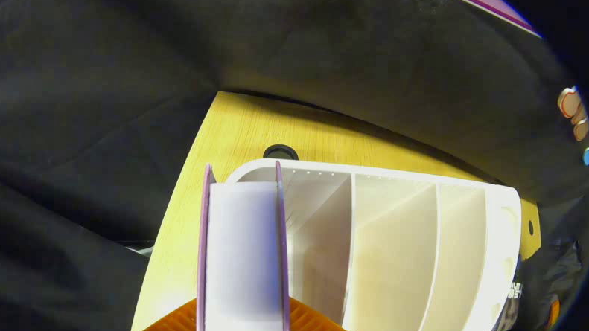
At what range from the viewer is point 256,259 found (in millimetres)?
99

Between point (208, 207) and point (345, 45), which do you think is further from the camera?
point (345, 45)

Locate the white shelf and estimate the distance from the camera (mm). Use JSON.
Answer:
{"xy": [401, 251], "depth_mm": 205}

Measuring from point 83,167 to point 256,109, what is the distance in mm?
319

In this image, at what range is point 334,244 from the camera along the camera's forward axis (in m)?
0.18

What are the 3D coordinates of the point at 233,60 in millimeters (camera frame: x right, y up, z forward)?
(-64, 143, 251)

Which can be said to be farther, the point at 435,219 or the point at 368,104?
the point at 368,104

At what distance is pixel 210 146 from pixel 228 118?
6.9 cm

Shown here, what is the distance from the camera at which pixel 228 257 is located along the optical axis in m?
0.10

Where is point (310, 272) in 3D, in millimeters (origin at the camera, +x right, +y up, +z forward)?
(21, -125, 225)

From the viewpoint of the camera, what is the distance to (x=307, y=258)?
0.24 metres

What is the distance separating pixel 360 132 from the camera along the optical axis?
442 millimetres

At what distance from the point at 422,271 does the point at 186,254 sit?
0.933ft

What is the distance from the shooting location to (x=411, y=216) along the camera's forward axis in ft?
0.66

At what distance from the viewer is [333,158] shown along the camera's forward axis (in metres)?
0.40

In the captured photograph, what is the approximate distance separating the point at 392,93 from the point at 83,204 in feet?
1.79

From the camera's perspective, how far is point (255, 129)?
0.40 m

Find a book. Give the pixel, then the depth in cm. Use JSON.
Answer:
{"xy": [243, 296], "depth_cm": 8.6}

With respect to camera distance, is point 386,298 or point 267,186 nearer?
point 267,186

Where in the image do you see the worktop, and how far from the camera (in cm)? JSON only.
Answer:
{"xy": [230, 140], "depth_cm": 37.6}
